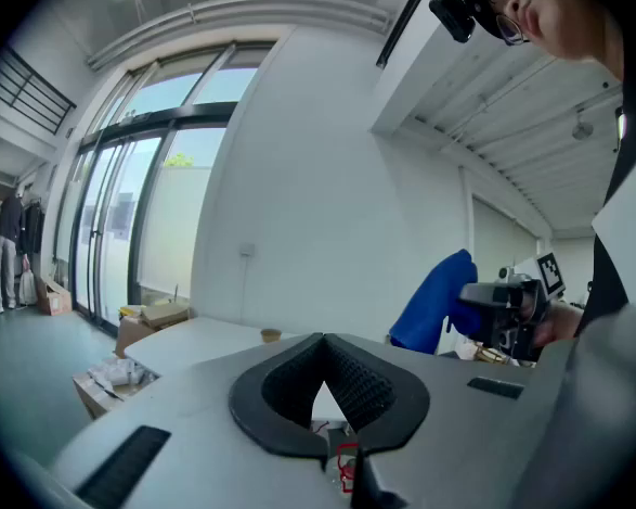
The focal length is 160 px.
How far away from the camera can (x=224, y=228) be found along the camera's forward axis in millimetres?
1018

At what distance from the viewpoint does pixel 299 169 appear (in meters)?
1.10

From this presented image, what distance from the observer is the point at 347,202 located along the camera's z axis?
1144mm

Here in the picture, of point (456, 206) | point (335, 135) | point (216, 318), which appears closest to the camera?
point (216, 318)

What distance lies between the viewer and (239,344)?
74.7 centimetres

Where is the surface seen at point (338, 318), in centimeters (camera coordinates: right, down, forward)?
(14.6, 45.5, 111.3)

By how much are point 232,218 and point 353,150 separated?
3.461ft

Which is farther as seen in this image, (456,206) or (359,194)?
(456,206)

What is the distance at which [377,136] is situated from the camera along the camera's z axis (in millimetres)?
1200

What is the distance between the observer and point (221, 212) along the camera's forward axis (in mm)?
1016

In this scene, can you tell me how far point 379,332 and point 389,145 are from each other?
5.148ft

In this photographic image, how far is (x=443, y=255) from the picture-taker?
1279mm

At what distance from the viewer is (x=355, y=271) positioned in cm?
114.0

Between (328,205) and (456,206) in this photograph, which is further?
(456,206)

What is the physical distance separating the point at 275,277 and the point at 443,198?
166.0cm

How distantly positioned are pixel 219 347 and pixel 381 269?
1.13 meters

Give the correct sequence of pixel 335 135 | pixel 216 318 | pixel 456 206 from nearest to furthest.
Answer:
pixel 216 318
pixel 335 135
pixel 456 206

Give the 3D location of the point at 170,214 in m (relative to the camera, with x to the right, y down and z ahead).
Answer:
(-1.433, -0.389, 1.258)

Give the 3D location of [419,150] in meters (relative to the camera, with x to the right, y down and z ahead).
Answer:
(0.979, -1.006, 1.269)

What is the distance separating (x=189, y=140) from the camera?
4.284 feet

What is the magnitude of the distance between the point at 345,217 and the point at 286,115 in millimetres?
985

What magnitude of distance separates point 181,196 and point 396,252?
2.01m
